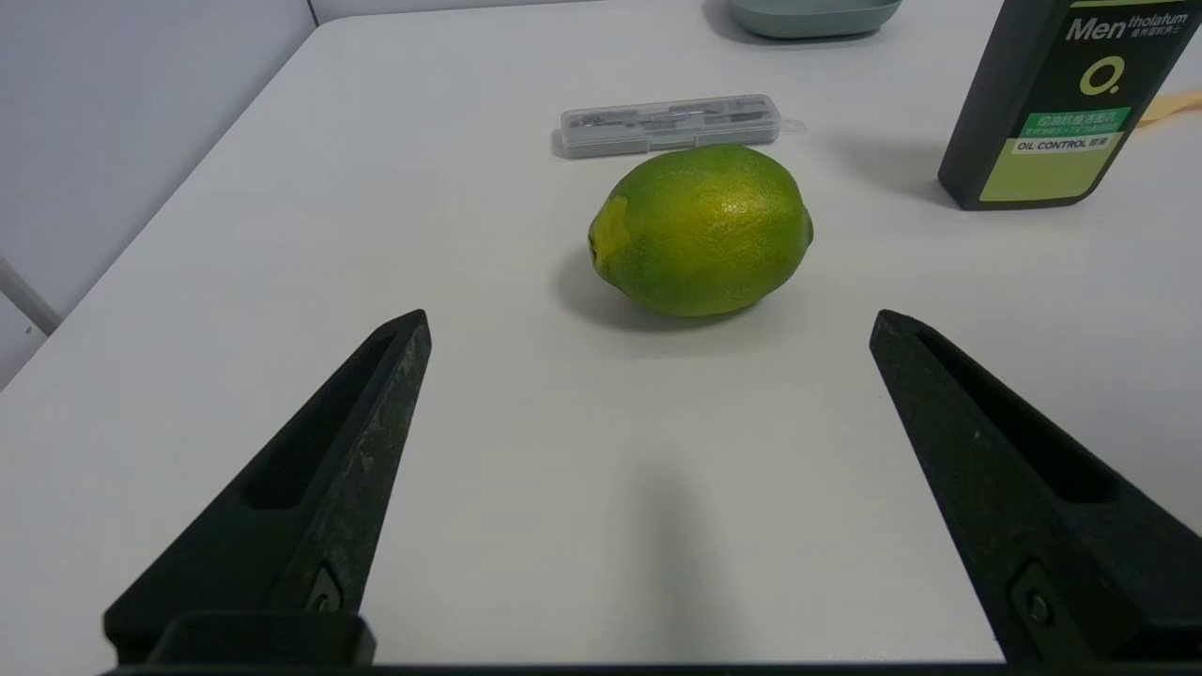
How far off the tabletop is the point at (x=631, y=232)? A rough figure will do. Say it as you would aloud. Five centimetres
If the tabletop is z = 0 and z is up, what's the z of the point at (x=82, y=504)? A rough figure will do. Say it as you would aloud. Zero centimetres
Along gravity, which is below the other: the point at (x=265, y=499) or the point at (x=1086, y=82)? The point at (x=1086, y=82)
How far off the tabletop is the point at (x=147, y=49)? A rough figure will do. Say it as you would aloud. Six centimetres
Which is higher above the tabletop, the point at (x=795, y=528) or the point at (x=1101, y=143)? The point at (x=1101, y=143)
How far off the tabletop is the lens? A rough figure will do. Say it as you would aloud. Seventeen centimetres
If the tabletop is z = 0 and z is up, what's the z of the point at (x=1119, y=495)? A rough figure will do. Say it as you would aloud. Ten centimetres
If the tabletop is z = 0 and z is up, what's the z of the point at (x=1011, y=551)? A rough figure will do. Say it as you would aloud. Nine centimetres
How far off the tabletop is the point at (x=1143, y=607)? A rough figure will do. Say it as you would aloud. Eleven centimetres
